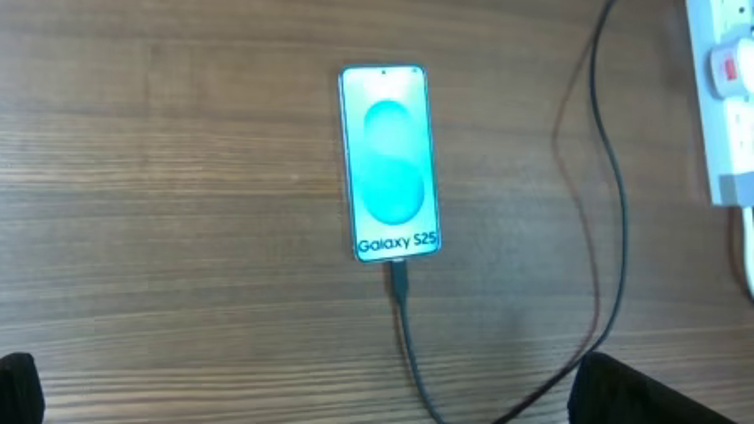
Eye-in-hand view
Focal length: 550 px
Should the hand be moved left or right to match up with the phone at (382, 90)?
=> right
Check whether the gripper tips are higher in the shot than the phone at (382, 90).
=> no
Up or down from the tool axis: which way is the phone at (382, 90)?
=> down
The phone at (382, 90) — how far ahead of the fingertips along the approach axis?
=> around 336 millimetres
